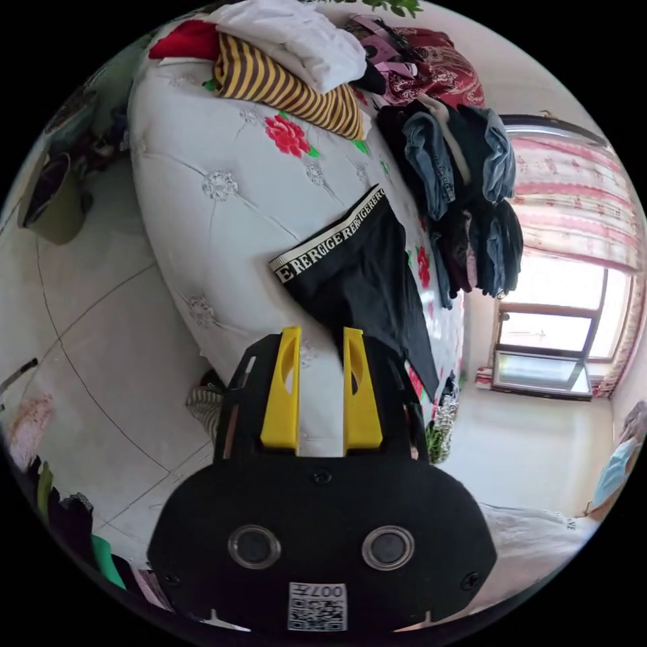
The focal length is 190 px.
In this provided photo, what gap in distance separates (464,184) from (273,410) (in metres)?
0.75

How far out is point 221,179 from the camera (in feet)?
0.41

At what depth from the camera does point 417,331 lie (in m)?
0.48

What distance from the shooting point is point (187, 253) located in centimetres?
13.0

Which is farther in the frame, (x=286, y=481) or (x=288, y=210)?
(x=288, y=210)

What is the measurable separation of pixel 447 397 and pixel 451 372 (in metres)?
0.28

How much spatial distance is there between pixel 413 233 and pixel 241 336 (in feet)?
1.77

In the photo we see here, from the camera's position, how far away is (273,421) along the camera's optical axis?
0.07 meters

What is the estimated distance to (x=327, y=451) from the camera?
255 millimetres

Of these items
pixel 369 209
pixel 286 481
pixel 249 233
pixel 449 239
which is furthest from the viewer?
pixel 449 239

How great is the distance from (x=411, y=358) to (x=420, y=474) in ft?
1.55

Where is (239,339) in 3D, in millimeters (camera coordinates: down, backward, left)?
(10, -170, 82)

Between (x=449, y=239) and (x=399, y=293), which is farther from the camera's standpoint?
(x=449, y=239)

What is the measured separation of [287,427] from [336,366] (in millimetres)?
194

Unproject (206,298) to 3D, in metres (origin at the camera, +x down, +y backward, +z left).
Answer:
(-0.027, -0.149, 0.106)

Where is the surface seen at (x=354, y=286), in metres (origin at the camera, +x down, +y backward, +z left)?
(-0.059, -0.255, -0.039)

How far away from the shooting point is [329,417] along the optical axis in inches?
9.86

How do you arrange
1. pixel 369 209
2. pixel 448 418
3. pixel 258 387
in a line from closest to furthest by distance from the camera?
pixel 258 387, pixel 369 209, pixel 448 418

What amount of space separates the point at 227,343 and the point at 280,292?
0.07 metres

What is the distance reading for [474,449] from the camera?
1331 mm

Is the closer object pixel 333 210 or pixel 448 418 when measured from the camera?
pixel 333 210

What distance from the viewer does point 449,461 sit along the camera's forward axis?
1.36 meters

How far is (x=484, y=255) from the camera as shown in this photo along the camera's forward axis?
1.689ft
